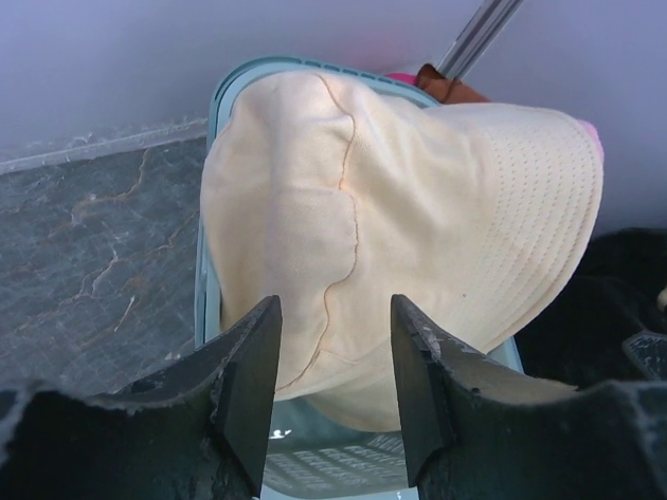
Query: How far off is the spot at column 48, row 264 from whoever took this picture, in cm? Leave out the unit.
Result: 35.0
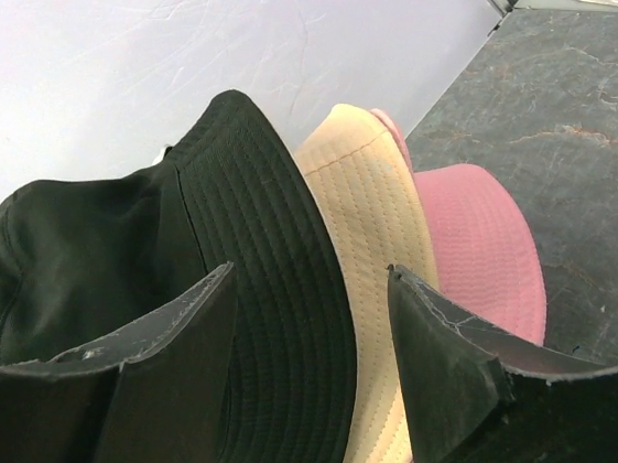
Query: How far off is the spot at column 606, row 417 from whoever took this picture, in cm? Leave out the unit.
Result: 4.3
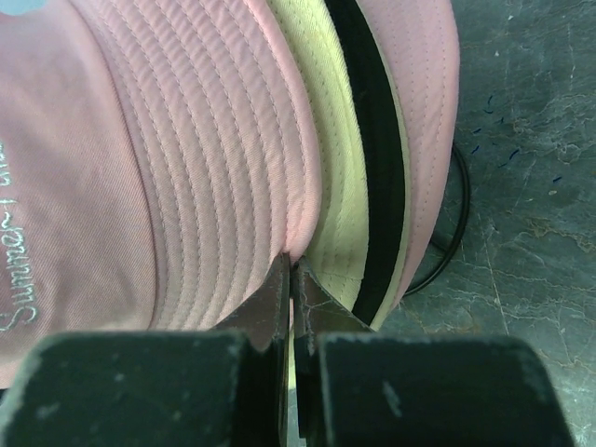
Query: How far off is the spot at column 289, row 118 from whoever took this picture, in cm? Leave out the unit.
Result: 12.8
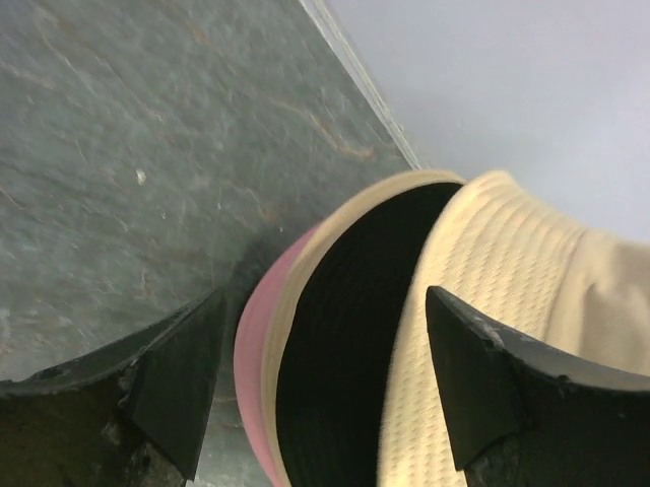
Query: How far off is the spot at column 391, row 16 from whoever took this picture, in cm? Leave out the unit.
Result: 48.7
